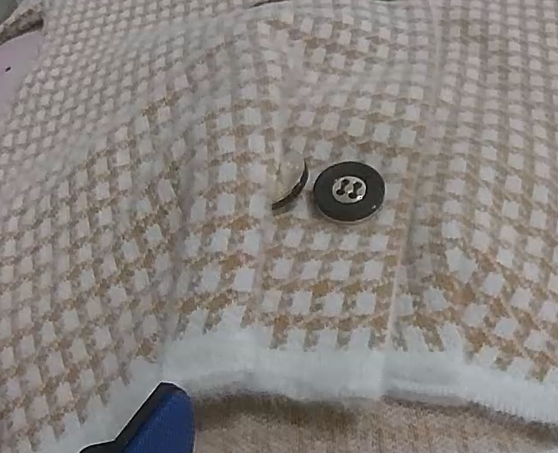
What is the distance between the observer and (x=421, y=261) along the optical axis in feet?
0.535

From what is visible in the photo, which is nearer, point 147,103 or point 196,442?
point 196,442

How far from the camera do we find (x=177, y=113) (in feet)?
0.715

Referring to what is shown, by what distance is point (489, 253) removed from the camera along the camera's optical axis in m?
0.159

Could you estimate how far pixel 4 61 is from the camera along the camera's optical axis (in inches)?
14.25

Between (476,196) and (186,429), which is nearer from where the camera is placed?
(186,429)

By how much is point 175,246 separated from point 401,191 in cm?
8.0

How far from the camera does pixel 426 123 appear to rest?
0.198m

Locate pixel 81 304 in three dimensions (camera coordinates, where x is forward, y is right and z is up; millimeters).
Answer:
(187, -74, -27)

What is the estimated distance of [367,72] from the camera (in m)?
0.225

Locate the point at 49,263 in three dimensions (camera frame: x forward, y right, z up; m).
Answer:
(0.205, -0.095, -0.014)

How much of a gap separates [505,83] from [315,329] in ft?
0.470

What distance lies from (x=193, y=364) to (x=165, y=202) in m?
0.068

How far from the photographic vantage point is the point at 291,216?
0.595ft

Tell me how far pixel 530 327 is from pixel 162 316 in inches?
4.51

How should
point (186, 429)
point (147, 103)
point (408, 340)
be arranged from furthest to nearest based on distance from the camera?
point (147, 103), point (408, 340), point (186, 429)

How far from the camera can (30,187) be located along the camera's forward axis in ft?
0.786

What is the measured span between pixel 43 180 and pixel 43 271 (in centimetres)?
5.4

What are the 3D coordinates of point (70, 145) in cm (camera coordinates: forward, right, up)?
(24.9, -10.4, 3.9)

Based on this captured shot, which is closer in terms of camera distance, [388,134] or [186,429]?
[186,429]

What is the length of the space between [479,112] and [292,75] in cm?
7.9

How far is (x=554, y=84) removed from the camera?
208 mm

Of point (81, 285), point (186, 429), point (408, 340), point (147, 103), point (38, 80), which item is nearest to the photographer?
point (186, 429)
